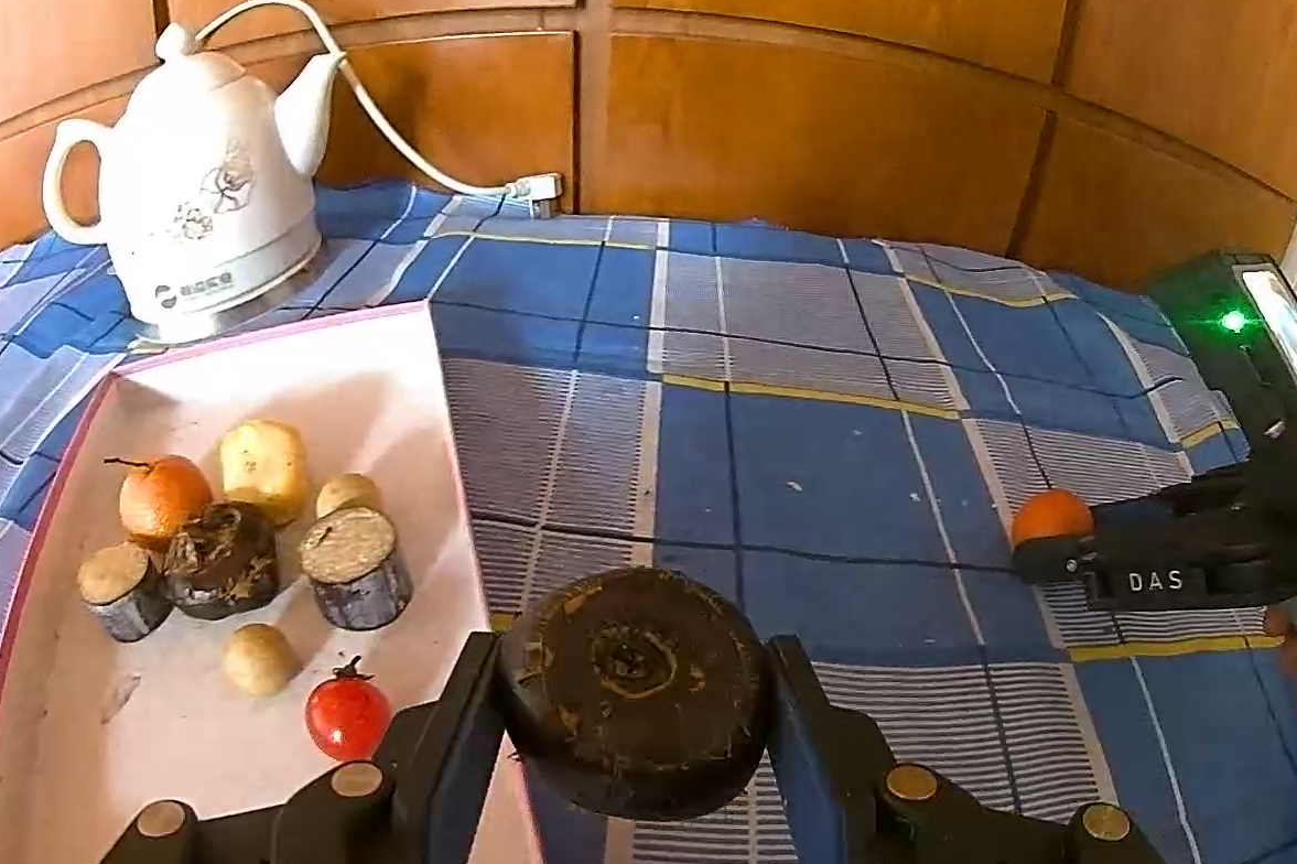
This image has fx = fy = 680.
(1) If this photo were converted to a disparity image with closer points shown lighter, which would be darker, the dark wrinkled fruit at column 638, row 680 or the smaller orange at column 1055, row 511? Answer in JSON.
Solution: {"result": "the smaller orange"}
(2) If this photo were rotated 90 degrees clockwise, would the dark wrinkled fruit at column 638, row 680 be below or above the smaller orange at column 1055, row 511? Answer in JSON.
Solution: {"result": "above"}
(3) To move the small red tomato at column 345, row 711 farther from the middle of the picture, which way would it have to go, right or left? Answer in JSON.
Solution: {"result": "left"}
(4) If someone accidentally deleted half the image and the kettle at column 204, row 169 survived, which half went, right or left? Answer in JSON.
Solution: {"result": "right"}
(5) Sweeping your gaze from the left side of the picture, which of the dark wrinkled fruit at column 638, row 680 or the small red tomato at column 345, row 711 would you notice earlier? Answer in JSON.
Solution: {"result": "the small red tomato"}
